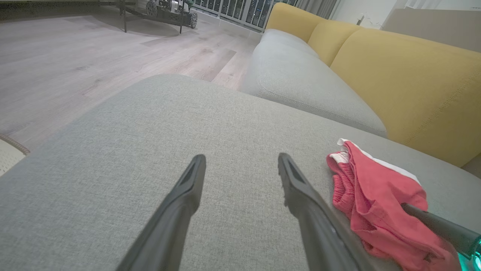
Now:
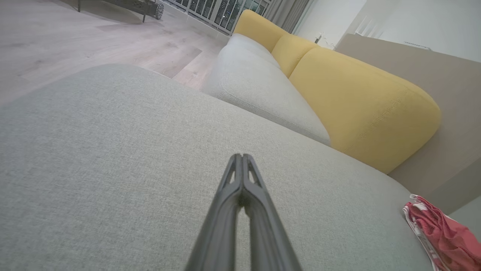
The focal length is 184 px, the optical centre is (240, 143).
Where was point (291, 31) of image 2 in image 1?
[327, 17]
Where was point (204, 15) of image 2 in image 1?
[235, 16]
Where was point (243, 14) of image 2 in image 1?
[274, 9]
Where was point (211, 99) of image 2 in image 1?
[252, 99]
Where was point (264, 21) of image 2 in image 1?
[297, 11]
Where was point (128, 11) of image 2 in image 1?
[166, 25]
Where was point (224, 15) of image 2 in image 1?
[254, 14]
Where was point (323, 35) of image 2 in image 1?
[366, 15]
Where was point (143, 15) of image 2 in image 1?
[180, 27]
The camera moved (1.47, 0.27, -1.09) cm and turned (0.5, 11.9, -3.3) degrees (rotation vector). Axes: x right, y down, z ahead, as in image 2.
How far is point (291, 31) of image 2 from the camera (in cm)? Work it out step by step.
Same point in image 1: (327, 17)
Lens distortion: small
With the camera's turn undone = (327, 17) rotated by (-0.5, -11.9, 3.3) degrees = (290, 32)
Disparity in x = 290 - 291 = -1 px, too small to triangulate
Estimated depth: about 338.4 cm
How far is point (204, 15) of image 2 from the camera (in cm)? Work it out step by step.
Same point in image 1: (235, 16)
Lens distortion: small
With the camera's turn undone = (235, 16) rotated by (-0.5, -11.9, 3.3) degrees = (204, 14)
Disparity in y = 14 - 15 = -1 px, too small to triangulate
Estimated depth: about 348.4 cm
